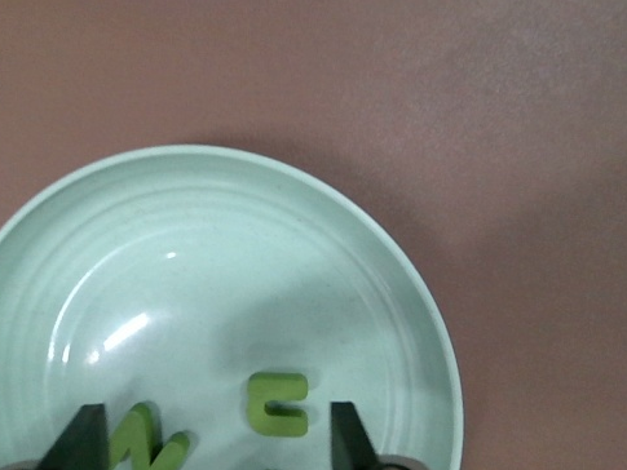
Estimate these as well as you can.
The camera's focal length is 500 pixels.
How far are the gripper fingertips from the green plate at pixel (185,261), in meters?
Looks like 0.066m.
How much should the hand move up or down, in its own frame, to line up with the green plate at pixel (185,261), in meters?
Shift 0.045m up.
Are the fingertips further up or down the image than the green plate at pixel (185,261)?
The fingertips are further down in the image.
